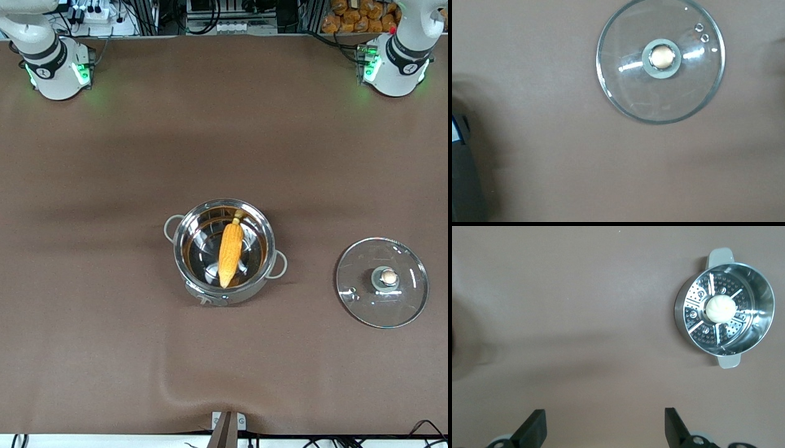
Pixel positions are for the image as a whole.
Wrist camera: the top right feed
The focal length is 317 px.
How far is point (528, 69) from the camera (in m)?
0.61
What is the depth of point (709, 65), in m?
0.60
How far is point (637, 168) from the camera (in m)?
0.64
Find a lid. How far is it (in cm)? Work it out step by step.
Position in the image: (660, 57)
Edge pixels: (596, 57), (724, 57)
Size in pixels = 724 - 596 = 128 px
Actual size: about 24.1 cm
Distance from the camera = focal length * actual size / size in pixels = 317 * 24.1 / 128 = 59.7 cm
